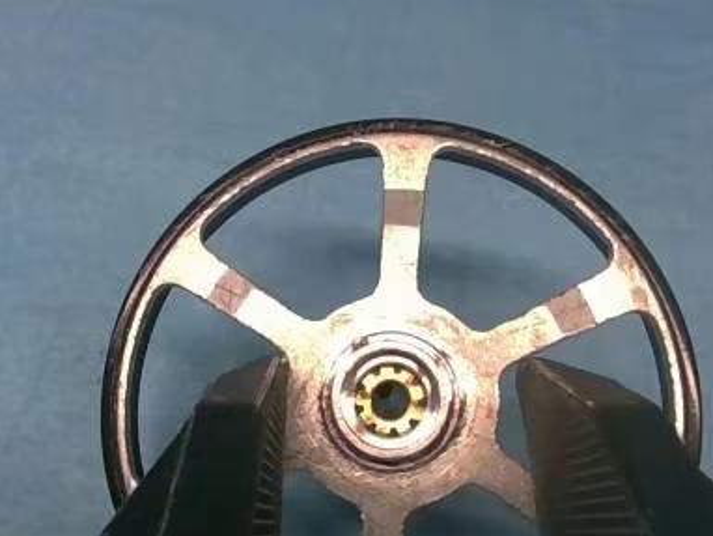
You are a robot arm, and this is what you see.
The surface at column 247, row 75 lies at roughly 19 centimeters from the camera.
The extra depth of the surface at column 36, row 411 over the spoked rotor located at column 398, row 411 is 4 centimeters.
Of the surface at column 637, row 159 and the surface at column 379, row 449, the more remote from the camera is the surface at column 637, row 159.
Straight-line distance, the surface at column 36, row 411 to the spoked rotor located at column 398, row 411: 8 centimeters.
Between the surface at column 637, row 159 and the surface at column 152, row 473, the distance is 16 centimeters.
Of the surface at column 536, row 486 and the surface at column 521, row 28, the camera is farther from the surface at column 521, row 28.
